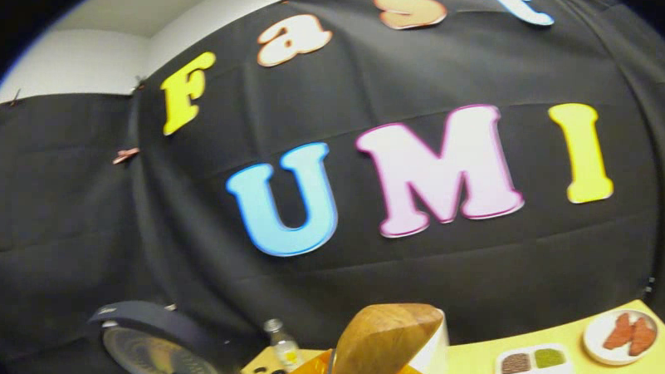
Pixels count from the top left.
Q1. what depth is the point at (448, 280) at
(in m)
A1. approx. 0.588 meters

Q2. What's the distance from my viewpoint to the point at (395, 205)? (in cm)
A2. approx. 63.3 centimeters

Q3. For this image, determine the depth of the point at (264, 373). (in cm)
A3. approx. 56.2 centimeters

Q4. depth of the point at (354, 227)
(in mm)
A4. approx. 670 millimeters

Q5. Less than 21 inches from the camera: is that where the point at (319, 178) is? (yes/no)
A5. no

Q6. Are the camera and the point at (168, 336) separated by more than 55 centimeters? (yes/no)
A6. no

